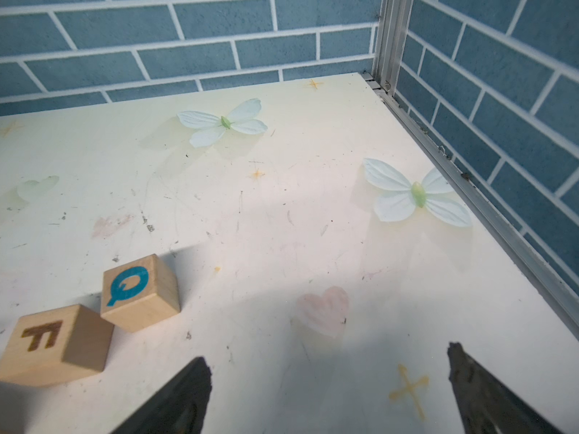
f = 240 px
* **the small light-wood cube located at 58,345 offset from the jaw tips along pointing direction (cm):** 2.2
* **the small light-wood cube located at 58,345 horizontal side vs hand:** left
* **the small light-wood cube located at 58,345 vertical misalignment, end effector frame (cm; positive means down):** 2.0
